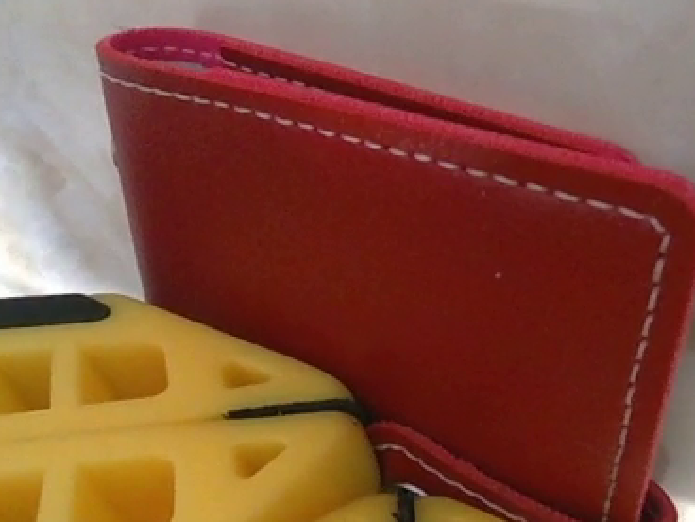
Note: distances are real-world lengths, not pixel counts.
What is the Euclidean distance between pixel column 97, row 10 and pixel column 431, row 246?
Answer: 73 millimetres
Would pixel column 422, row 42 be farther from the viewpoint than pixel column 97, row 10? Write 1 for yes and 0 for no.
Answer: 0
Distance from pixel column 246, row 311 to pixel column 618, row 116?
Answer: 54 millimetres
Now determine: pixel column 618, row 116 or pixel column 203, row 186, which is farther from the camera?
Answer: pixel column 203, row 186
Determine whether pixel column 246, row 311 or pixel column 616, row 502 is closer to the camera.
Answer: pixel column 616, row 502
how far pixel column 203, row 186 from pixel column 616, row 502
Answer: 61 millimetres
